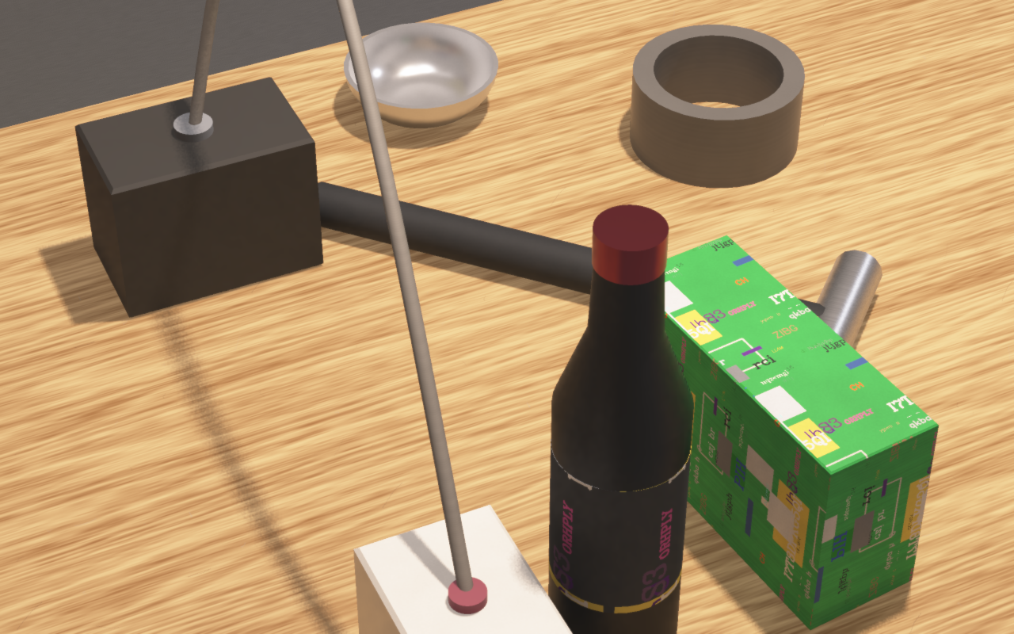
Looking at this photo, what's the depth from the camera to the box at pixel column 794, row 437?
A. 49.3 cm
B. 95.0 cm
B
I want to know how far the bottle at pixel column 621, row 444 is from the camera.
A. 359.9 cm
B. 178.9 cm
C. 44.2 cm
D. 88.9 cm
D
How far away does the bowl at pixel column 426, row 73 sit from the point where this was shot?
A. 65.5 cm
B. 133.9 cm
B
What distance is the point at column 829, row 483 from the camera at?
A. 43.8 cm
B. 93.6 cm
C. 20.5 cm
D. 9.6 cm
B
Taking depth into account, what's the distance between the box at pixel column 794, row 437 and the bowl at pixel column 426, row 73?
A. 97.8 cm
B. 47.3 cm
B
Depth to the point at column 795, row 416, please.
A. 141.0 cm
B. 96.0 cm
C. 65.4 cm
B
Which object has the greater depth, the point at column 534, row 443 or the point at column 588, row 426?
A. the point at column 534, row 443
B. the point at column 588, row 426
A
